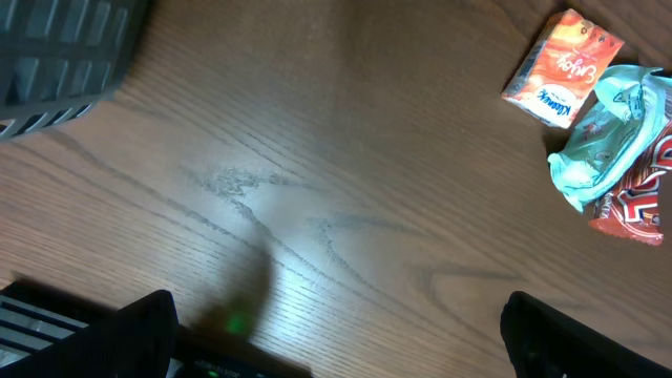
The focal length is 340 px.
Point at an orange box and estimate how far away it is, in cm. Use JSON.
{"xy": [574, 48], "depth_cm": 25.2}
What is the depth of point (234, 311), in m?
0.342
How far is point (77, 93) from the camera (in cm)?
21.1
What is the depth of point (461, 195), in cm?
31.4
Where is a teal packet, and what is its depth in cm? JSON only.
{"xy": [624, 122], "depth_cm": 26.7}
